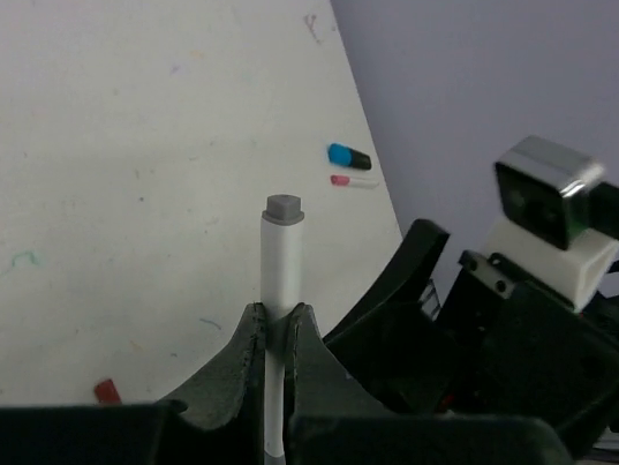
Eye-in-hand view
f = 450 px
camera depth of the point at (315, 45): 63.9 cm
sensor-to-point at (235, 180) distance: 43.9 cm
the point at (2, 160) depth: 27.2 cm
